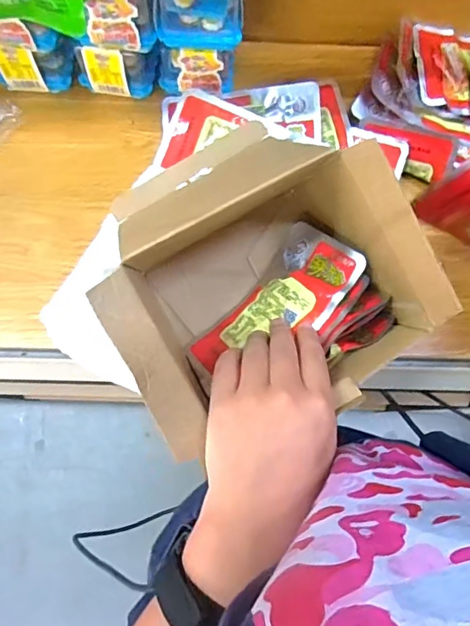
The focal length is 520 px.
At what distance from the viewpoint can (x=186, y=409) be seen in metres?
0.306

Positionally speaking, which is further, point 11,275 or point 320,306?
point 11,275

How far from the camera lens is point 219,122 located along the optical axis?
1.511ft

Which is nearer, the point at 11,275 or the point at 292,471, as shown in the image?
the point at 292,471

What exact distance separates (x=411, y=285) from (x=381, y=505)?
13.8 cm

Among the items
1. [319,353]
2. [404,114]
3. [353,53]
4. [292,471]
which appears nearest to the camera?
[292,471]

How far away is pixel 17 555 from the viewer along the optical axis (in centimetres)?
131.7

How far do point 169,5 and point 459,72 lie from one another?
0.904 ft

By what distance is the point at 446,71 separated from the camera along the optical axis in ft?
1.568

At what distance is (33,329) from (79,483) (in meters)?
0.963

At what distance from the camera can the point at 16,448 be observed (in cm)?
133.0

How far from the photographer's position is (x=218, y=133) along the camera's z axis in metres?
0.462

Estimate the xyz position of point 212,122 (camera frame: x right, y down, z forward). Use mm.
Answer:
(-20, -172, 462)

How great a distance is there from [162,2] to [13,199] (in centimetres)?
21.7

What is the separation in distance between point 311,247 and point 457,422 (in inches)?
37.96

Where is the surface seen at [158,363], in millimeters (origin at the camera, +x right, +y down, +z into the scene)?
(-45, 29, 304)

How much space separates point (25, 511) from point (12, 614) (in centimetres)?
23.8

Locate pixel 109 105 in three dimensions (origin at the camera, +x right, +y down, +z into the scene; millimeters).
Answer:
(-120, -200, 492)

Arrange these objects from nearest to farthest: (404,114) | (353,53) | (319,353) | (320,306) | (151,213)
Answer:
(319,353), (320,306), (151,213), (404,114), (353,53)

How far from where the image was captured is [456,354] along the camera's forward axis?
0.459 metres

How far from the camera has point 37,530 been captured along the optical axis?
1.313 meters

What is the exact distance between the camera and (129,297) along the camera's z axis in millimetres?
304

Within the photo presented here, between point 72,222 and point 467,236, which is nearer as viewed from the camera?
point 467,236
